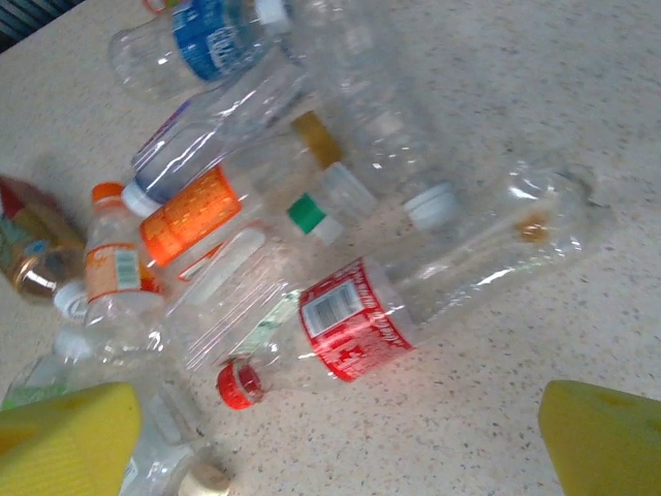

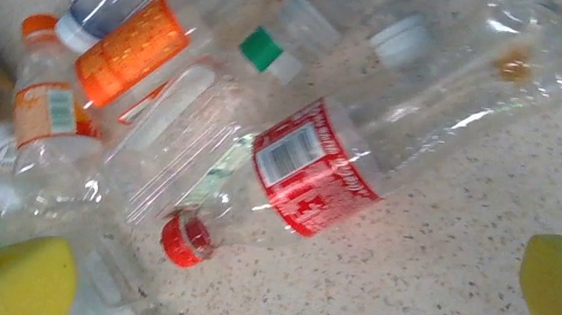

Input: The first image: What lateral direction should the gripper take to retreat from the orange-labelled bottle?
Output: right
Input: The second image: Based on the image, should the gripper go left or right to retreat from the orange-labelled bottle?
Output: right
